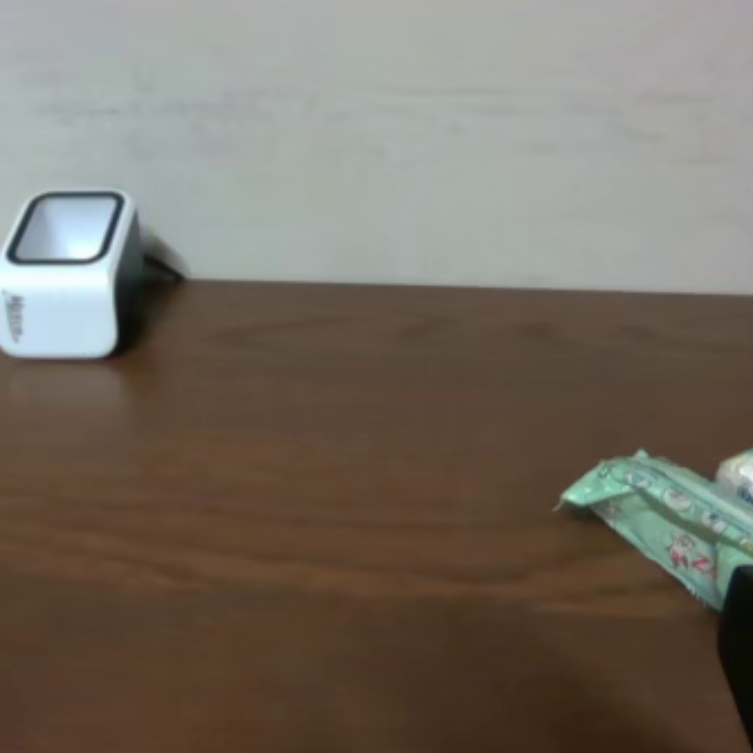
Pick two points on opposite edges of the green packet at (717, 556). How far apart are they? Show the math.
True span ≈ 4.2 cm
Endpoints: (695, 594), (746, 507)
Apparent span = √((746 − 695)² + (594 − 507)²) = 101 px
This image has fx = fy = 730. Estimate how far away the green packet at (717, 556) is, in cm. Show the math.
Depth = focal length × true span ÷ apparent span = 730 × 4.2 ÷ 101 = 30.4 cm
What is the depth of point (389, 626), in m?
0.304
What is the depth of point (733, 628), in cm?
8.8
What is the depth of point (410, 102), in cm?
53.2
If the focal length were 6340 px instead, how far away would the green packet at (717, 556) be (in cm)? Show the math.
Depth = focal length × true span ÷ apparent span = 6340 × 4.2 ÷ 101 = 263.6 cm
